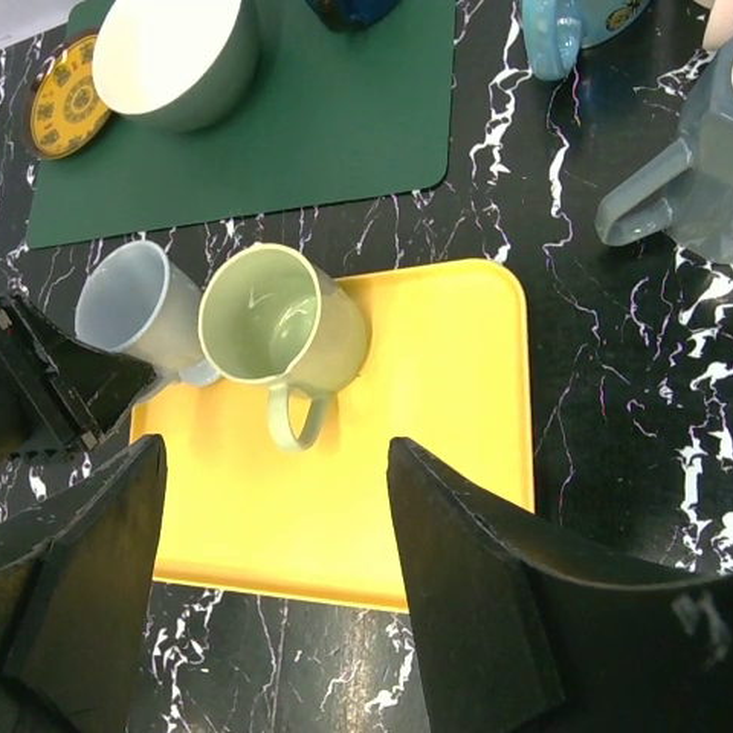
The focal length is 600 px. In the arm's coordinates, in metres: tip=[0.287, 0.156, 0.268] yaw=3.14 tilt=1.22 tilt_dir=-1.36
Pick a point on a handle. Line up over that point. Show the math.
Handle: pixel (617, 229)
Where the gripper would land: (489, 508)
Error right in the image ~ 0.093 m
Error up in the image ~ 0.145 m
Image right, in the arm's axes = (cos(yaw), sin(yaw)) = (cos(3.14), sin(3.14)) = (-1.000, 0.002)
Image up, in the arm's axes = (-sin(yaw), cos(yaw)) = (-0.002, -1.000)
Move = error right * image right + error up * image up = 0.093 * (-1.000, 0.002) + 0.145 * (-0.002, -1.000) = (-0.093, -0.145) m
New position = tip + move = (0.287, 0.156) + (-0.093, -0.145) = (0.194, 0.011) m
Length of the move = sqrt((-0.093)**2 + (-0.145)**2) = 0.172 m
Lined up already (within 0.02 m)? 0.172 >= 0.02, so no
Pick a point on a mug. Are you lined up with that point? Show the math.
Mug: pixel (281, 329)
Where the gripper would land: (489, 508)
Error right in the image ~ -0.131 m
Error up in the image ~ 0.135 m
Image right, in the arm's axes = (cos(yaw), sin(yaw)) = (cos(3.14), sin(3.14)) = (-1.000, 0.002)
Image up, in the arm's axes = (-sin(yaw), cos(yaw)) = (-0.002, -1.000)
Move = error right * image right + error up * image up = -0.131 * (-1.000, 0.002) + 0.135 * (-0.002, -1.000) = (0.131, -0.135) m
New position = tip + move = (0.287, 0.156) + (0.131, -0.135) = (0.418, 0.021) m
Length of the move = sqrt(0.131**2 + (-0.135)**2) = 0.188 m
Lined up (within 0.02 m)? 0.188 >= 0.02, so no
